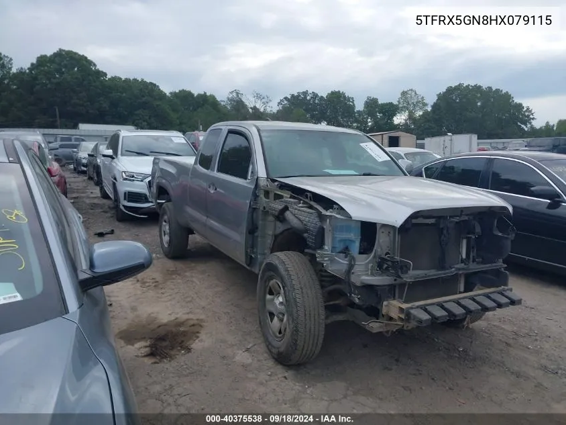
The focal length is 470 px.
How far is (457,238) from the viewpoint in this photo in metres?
3.82

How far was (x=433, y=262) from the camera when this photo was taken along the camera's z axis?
371 centimetres

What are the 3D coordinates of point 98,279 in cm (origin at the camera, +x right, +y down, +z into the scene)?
(-87, 32, 222)

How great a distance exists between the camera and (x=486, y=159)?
6.98m

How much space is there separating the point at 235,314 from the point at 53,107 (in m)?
69.5

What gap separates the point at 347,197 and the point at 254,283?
254cm

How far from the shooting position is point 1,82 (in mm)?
69720

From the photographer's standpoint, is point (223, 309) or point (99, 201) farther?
point (99, 201)

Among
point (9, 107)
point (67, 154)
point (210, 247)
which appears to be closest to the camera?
point (210, 247)

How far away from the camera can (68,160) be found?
28209 millimetres

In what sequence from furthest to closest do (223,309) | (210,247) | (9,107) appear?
(9,107) > (210,247) > (223,309)

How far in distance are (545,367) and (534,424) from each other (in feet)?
3.02

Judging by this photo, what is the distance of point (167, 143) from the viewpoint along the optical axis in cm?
1039

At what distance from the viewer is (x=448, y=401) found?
343 centimetres

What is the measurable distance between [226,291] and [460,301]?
287 cm

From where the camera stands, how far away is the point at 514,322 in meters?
4.89

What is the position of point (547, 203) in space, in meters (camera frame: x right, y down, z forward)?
(3.32, -0.11, 5.93)

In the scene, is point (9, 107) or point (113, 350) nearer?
point (113, 350)

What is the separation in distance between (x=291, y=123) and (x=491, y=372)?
10.9 feet

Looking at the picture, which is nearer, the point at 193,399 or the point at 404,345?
the point at 193,399

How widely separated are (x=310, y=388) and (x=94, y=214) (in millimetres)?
8273

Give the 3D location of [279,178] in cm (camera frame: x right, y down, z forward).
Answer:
(-4, -32, 449)

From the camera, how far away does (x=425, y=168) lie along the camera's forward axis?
803 cm
